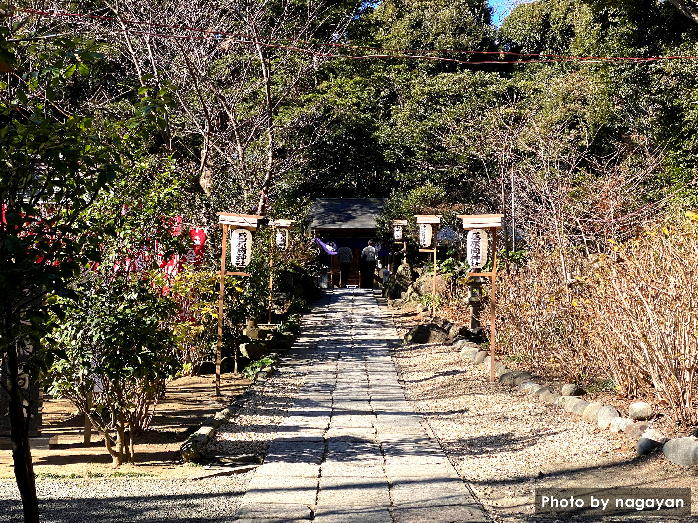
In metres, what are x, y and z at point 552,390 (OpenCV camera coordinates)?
(2.27, 1.44, 7.03)

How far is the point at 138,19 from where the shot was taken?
9.90 meters

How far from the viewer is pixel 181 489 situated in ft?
14.3

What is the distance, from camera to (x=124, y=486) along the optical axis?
440 cm

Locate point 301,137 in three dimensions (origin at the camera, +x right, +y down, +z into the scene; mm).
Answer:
(-1567, -4056, 20656)

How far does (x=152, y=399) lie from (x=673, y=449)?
432 cm

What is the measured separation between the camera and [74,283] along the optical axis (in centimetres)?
486

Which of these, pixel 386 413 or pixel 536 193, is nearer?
pixel 386 413

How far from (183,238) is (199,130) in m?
5.57

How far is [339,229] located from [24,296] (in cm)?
2182

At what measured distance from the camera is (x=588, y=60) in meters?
14.0

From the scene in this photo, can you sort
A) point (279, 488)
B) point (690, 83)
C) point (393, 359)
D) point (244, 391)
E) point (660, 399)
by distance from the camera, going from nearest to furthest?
point (279, 488)
point (660, 399)
point (244, 391)
point (393, 359)
point (690, 83)

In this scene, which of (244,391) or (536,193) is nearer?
(244,391)

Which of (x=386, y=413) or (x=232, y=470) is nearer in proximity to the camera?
(x=232, y=470)

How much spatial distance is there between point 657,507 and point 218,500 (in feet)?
8.99

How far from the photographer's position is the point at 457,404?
7297 mm

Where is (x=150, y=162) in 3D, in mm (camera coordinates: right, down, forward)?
(-1946, -971, 6184)

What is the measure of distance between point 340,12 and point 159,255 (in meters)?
16.4

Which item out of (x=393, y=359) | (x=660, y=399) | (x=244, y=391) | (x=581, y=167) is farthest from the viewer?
(x=581, y=167)

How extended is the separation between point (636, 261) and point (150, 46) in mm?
8463

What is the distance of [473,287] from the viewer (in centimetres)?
1166

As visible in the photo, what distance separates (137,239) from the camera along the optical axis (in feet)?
16.2

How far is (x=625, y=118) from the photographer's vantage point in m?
16.5
